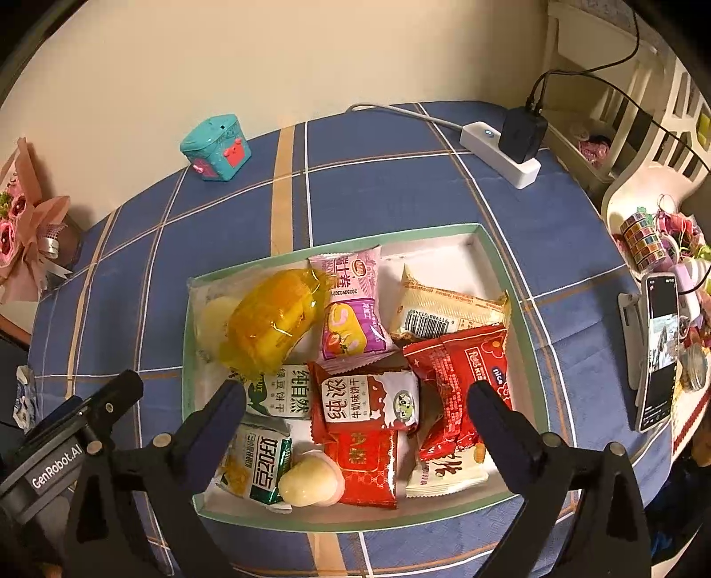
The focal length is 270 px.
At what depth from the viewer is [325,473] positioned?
0.165 m

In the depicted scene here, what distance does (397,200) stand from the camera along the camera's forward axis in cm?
28.2

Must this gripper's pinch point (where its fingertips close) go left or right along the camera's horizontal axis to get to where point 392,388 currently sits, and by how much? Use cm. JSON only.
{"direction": "right", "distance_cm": 2.4}

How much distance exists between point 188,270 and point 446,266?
0.289 meters

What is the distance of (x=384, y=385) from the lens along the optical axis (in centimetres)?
17.1

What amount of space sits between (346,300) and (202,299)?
14.4 centimetres

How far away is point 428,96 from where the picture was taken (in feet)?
1.199

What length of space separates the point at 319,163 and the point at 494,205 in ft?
0.740

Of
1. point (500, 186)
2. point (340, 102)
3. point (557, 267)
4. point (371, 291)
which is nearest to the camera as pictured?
point (371, 291)

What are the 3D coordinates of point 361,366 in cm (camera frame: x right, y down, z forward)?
(0.5, 4.4, 19.1)

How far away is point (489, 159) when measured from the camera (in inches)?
11.35

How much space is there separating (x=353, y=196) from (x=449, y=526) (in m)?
0.338

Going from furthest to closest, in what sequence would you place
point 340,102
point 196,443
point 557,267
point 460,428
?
point 340,102 > point 557,267 > point 460,428 > point 196,443

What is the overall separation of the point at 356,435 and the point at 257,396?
0.263 feet

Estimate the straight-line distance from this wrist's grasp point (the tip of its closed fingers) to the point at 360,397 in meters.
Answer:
0.049

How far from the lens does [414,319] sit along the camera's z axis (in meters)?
0.190

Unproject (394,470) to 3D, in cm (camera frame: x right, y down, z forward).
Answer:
(3.0, 12.2, 17.4)

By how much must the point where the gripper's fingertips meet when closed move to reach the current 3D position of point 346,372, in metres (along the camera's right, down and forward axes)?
(-0.007, 0.011, 0.059)

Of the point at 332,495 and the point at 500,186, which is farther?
the point at 500,186

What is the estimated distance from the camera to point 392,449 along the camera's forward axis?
17.8 cm

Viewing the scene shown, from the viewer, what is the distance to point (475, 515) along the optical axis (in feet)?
0.507

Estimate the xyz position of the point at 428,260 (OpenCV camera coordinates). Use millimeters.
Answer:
(69, -41, 247)

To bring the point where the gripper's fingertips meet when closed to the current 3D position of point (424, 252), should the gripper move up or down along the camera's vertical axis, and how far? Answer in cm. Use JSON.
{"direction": "up", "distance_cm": 8.6}

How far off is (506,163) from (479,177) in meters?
0.043

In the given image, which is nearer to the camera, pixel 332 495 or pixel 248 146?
pixel 332 495

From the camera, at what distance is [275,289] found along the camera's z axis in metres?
0.185

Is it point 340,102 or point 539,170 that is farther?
point 340,102
